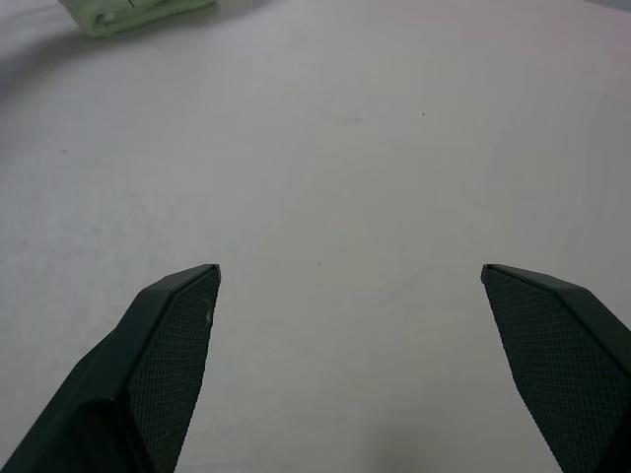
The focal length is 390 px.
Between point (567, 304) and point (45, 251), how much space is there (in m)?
0.236

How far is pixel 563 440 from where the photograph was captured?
6.9cm

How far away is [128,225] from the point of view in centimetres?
22.0

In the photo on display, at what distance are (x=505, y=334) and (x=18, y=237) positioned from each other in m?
0.246

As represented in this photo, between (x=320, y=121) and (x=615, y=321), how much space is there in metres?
0.242

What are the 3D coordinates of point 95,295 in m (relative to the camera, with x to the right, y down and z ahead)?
(-0.106, 0.029, 0.193)

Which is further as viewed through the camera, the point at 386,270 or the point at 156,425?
the point at 386,270

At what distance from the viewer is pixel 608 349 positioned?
0.198 feet

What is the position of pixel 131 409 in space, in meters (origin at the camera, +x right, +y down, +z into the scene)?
(-0.026, 0.025, 0.057)

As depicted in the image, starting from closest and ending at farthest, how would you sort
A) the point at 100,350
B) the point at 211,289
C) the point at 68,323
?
the point at 100,350 < the point at 211,289 < the point at 68,323

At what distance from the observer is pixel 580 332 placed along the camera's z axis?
2.58 inches

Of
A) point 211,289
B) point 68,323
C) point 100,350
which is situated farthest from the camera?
point 68,323

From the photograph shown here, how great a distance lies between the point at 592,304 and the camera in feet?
0.230

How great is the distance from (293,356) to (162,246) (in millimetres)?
101

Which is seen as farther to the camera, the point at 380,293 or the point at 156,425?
the point at 380,293

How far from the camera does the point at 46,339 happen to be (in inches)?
7.00

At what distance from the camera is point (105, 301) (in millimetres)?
191

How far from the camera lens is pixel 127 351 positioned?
61 millimetres

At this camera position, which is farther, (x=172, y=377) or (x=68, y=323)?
(x=68, y=323)

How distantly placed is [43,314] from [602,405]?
0.214 meters

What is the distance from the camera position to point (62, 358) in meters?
0.171

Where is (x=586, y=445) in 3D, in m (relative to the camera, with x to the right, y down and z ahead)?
(0.046, 0.035, 0.064)

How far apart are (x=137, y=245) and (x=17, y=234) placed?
2.91 inches
